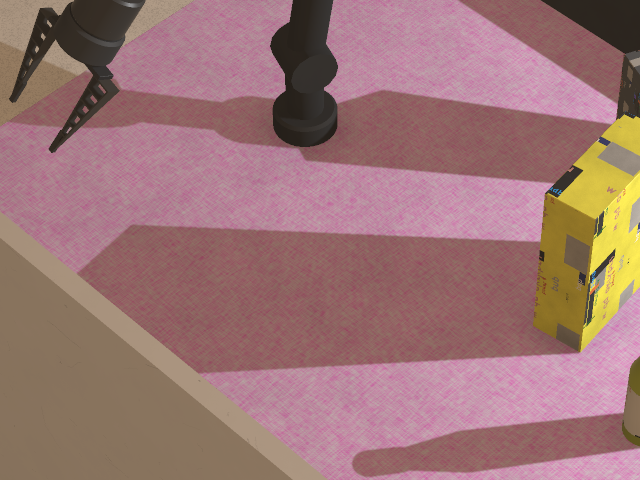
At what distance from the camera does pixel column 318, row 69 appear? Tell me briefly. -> Somewhere near 2.82 m.
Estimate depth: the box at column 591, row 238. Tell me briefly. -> About 2.54 m.
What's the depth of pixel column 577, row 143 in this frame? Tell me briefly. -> 2.91 m from the camera.
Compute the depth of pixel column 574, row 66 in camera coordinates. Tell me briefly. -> The camera is 3.00 m from pixel column 574, row 66.
